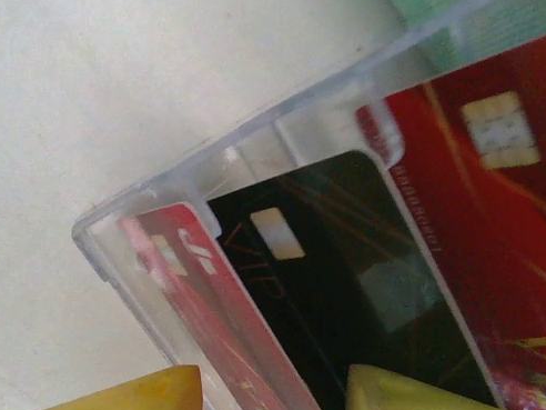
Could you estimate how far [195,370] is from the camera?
0.086m

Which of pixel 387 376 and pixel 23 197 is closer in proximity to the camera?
pixel 387 376

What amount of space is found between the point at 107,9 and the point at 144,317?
8.2 cm

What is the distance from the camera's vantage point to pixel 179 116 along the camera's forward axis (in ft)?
0.391

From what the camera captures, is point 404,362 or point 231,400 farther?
point 231,400

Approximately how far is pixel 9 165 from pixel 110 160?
0.97 inches

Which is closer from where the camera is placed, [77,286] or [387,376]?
[387,376]

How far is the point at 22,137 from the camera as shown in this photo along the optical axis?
0.110 metres

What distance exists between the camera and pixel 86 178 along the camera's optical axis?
11.5 cm

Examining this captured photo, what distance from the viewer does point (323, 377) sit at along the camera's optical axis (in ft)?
0.299

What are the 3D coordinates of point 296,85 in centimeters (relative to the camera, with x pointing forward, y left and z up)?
(12.6, -0.7, 3.4)

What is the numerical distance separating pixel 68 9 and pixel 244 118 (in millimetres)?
51

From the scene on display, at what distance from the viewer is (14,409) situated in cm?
11.6

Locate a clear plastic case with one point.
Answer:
(150,202)

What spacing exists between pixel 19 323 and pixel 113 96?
0.216ft

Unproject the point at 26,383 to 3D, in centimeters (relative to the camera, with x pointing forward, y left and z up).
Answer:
(11.6, 6.8, -4.9)

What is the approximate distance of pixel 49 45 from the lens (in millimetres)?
110

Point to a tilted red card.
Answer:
(216, 308)

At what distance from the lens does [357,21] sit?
0.423ft
